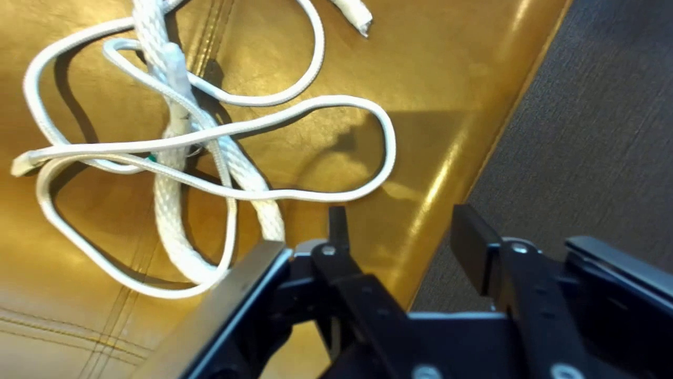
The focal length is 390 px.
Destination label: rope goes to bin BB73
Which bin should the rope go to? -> The rope should go to bin BB73.
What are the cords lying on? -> They are on a shiny gold-brown surface with stitched seams.
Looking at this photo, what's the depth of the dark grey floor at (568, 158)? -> 114.5 centimetres
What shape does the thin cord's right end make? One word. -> Loop
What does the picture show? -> A black gripper is held over white ropes or cords lying on a shiny gold-brown surface, with a dark grey area to the right.
